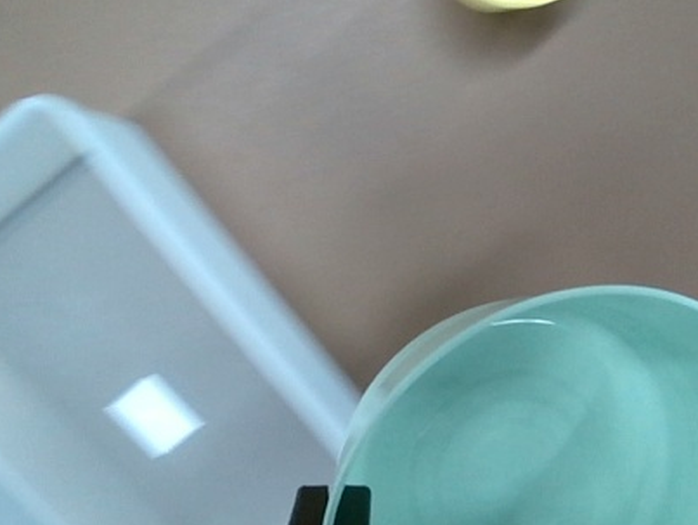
Compare the depth of the spot at pixel (349, 451) and the bowl located at (594, 472). Which is farther?
A. the bowl located at (594, 472)
B. the spot at pixel (349, 451)
Answer:
A
I'd like the distance from the camera to the spot at pixel (570, 359).
A. 0.12 m
B. 0.20 m
C. 0.35 m
Answer:
B
What distance is the spot at pixel (345, 193) from the camera at?
A. 0.26 m
B. 0.40 m
Answer:
B
The spot at pixel (295, 187) vs the spot at pixel (174, 241): is the first one farther from the camera?
A. Yes
B. No
Answer:
A
Would you say the spot at pixel (420, 182) lies more than 0.2 m from where the camera is?
A. Yes
B. No
Answer:
A
Distance of the spot at pixel (314, 470) from the lens?
A. 1.37 m
B. 0.78 m
C. 2.44 m
D. 0.44 m
Answer:
D
